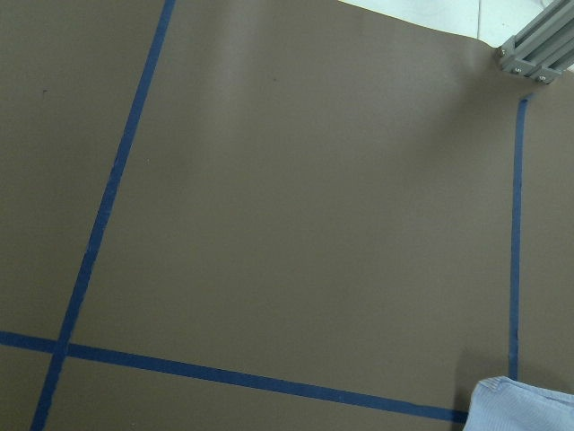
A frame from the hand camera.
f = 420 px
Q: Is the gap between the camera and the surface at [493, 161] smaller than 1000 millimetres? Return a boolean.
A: True
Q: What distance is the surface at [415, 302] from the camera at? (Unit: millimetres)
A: Approx. 392 millimetres
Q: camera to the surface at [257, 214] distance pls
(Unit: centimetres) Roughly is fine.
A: Approx. 38 centimetres
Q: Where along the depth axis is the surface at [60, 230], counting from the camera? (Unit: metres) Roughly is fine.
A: Approx. 0.35 metres
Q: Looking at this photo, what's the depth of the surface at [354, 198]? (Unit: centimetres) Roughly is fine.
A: Approx. 41 centimetres
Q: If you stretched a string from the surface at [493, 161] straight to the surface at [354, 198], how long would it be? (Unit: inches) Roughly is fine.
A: Approx. 7 inches
